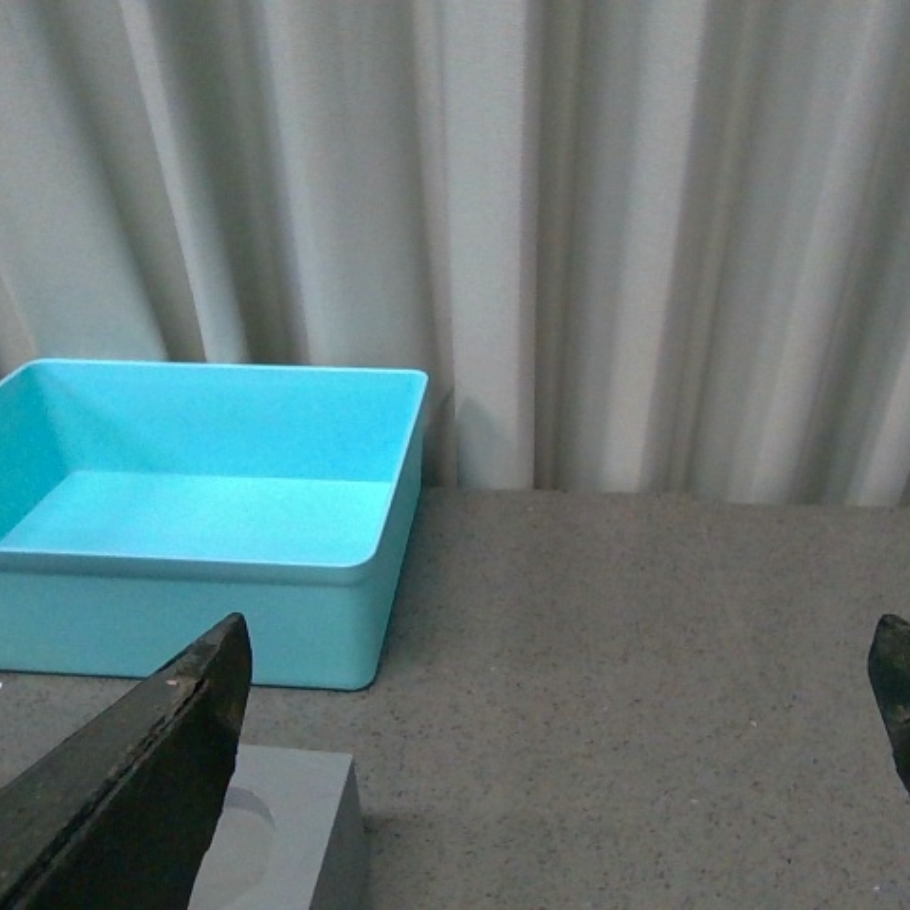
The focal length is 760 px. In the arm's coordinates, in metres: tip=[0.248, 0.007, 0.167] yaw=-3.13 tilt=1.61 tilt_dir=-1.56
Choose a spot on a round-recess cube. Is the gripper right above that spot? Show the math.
Round-recess cube: at (279, 837)
Spot straight below the gripper: below the picture
Gap right in the picture: about -0.086 m
Gap up in the picture: about 0.100 m
Picture right, in the arm's axes = (cos(yaw), sin(yaw)) = (cos(-3.13), sin(-3.13)) = (-1.000, -0.012)
Picture up, in the arm's axes = (-sin(yaw), cos(yaw)) = (0.012, -1.000)
Move = gap right * picture right + gap up * picture up = -0.086 * (-1.000, -0.012) + 0.100 * (0.012, -1.000) = (0.087, -0.099) m
Goal = tip + move = (0.248, 0.007) + (0.087, -0.099) = (0.335, -0.092) m
Distance to move = sqrt(0.087^2 + (-0.099)^2) = 0.132 m
Lined up (within 0.02 m)? 0.132 >= 0.02, so no
